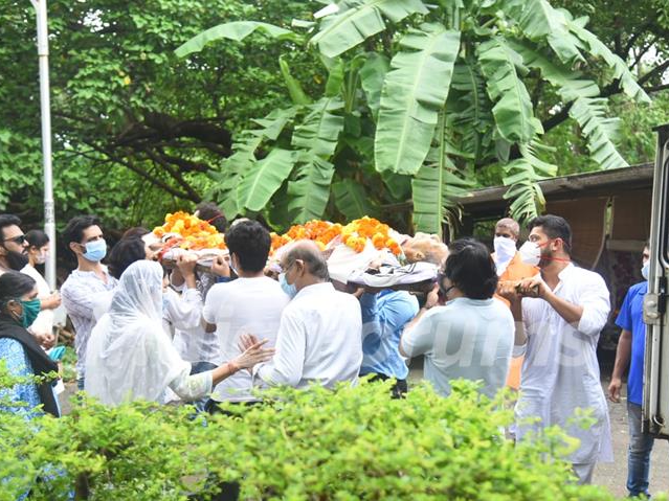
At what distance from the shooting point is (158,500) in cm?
386

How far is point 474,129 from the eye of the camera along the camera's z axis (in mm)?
12790

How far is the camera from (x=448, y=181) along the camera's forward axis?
1232cm

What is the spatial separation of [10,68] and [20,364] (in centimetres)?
996

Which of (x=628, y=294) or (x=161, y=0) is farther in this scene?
(x=161, y=0)

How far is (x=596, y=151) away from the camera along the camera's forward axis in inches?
493

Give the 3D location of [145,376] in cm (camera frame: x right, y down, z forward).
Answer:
(-103, 68, 544)

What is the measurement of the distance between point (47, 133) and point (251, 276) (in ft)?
25.8

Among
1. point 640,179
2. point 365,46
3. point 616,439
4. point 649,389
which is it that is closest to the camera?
point 649,389

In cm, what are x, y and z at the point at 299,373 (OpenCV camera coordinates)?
(-18, 65, 530)

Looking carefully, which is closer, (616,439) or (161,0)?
(616,439)

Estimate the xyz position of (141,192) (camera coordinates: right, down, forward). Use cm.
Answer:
(-378, -113, 1969)

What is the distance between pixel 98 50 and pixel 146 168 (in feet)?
17.6

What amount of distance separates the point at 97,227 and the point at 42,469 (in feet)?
11.8

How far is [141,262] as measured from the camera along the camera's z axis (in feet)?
18.1

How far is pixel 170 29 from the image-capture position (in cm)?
1441

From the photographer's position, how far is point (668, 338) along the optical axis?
219 inches

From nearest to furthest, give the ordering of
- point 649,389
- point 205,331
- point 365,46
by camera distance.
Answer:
1. point 649,389
2. point 205,331
3. point 365,46

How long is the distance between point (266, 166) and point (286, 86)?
12.0ft

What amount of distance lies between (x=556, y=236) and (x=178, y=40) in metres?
9.57

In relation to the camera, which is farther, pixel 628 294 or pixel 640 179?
pixel 640 179

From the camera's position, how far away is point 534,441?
3.30 meters

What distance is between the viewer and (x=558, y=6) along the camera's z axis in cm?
1592
